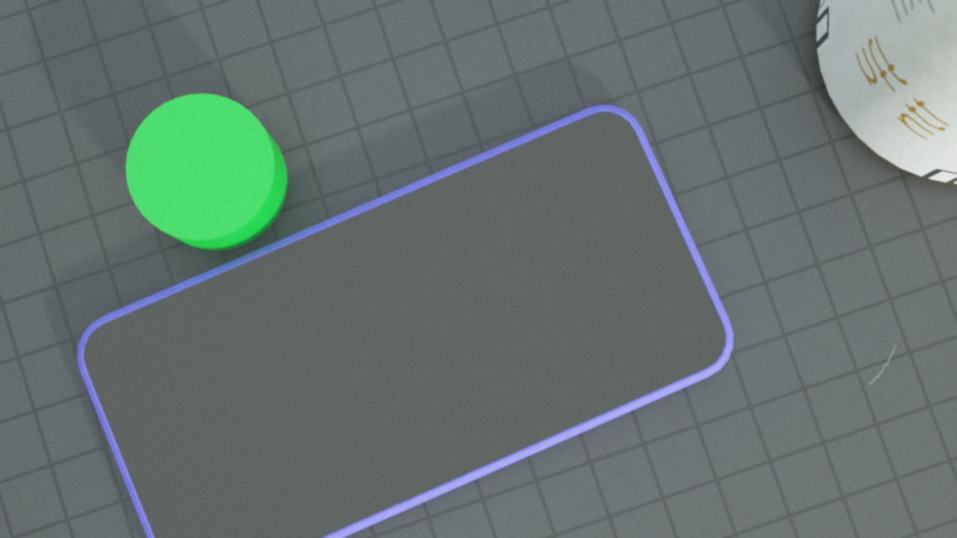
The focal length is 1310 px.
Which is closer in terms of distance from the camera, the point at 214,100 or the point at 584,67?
the point at 214,100

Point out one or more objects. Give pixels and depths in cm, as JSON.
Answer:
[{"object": "phone", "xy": [409, 341], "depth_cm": 31.9}]

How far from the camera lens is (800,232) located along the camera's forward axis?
0.330 m

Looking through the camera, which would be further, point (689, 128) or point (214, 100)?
point (689, 128)

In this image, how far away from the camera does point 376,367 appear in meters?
0.318

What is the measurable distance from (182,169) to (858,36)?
159mm

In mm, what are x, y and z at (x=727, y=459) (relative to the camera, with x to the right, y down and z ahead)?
(62, 47, 324)

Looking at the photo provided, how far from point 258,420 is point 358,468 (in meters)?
0.027

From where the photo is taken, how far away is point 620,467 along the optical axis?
0.324m

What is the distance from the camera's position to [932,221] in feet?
1.083

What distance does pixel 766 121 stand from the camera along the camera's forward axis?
1.092 ft

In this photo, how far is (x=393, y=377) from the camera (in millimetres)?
318

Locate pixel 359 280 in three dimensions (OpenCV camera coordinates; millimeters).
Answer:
(-29, 3, 320)

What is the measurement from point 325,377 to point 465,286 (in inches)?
1.59

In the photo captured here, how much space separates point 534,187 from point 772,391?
78mm

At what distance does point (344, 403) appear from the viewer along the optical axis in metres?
0.317

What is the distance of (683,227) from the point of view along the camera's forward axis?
322 millimetres
